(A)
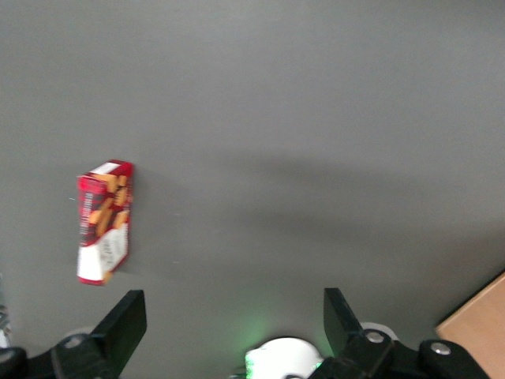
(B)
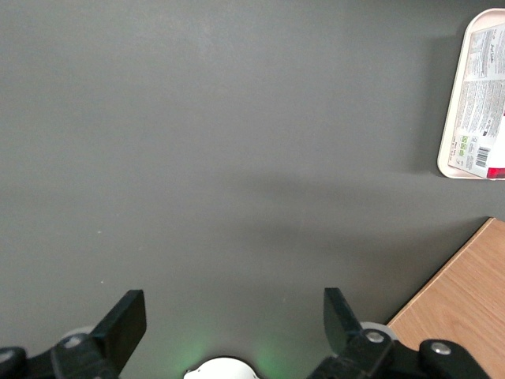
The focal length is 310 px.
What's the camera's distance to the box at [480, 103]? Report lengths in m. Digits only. 0.462
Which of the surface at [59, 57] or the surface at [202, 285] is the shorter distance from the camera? surface at [59, 57]
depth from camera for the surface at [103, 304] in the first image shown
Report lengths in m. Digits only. 0.701
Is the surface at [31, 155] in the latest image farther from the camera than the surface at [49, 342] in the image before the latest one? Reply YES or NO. NO.
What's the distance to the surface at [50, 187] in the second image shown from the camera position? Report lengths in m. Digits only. 0.561
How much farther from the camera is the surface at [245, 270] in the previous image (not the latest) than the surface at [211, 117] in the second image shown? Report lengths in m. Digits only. 0.124
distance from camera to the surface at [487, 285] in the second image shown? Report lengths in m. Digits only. 0.513
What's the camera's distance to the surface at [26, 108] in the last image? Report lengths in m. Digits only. 0.518
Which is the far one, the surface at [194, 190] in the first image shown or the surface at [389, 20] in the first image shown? surface at [194, 190] in the first image shown
